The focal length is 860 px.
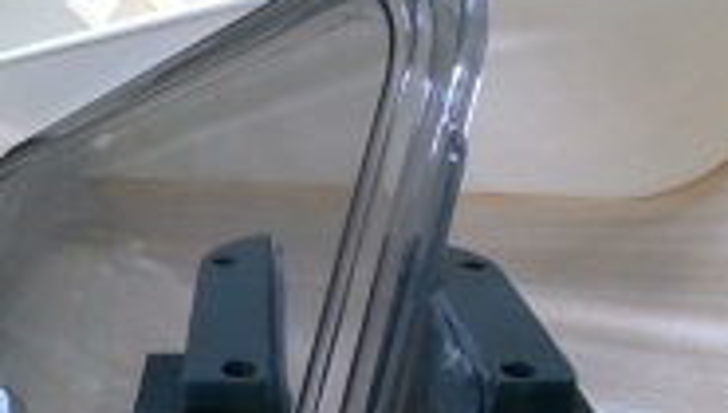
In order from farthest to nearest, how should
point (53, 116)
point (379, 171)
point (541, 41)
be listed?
point (53, 116)
point (541, 41)
point (379, 171)

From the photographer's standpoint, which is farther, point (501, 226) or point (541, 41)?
point (501, 226)

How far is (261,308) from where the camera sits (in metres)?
0.089

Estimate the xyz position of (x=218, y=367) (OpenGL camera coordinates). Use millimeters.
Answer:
(-13, -15, -77)

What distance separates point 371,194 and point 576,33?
0.061 meters

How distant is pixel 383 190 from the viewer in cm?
10.4

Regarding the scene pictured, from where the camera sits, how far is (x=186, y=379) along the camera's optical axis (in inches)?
2.95

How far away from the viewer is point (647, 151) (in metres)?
0.171

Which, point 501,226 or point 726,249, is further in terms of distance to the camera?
point 501,226

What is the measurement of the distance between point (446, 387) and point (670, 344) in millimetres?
91

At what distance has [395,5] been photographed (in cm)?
12.4

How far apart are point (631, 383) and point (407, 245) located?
83 mm

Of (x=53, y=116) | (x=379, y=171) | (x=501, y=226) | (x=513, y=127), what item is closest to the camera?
(x=379, y=171)

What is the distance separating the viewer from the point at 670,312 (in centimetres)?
16.6

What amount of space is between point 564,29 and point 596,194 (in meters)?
0.049

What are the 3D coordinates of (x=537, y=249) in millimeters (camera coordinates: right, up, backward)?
(37, -10, -194)

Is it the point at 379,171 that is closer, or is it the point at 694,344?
the point at 379,171

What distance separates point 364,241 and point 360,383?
0.018 meters

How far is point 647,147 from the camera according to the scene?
0.170m

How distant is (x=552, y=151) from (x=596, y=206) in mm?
21

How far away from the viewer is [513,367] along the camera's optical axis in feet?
0.258

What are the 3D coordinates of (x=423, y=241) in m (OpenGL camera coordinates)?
(0.006, -0.004, -0.096)

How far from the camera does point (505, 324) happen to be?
0.282ft
